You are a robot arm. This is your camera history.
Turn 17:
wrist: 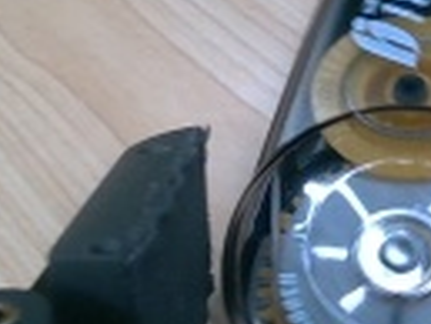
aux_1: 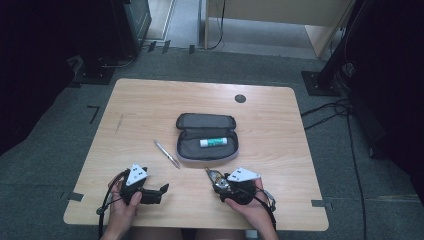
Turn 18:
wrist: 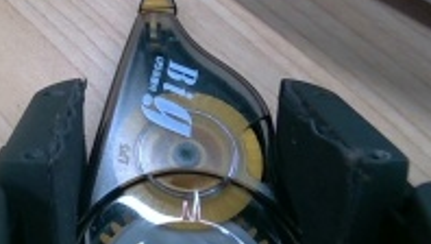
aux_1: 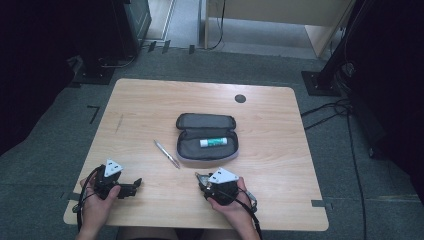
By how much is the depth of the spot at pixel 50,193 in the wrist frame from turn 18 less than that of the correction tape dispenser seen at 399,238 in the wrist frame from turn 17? 29 mm
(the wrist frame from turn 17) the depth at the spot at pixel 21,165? 133 mm
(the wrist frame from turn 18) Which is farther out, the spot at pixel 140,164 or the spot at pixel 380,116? The spot at pixel 380,116
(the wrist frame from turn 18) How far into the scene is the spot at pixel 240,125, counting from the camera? 95 mm
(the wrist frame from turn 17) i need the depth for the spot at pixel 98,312 69 mm
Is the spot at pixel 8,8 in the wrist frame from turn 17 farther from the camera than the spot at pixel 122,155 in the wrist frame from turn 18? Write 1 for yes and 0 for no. 1
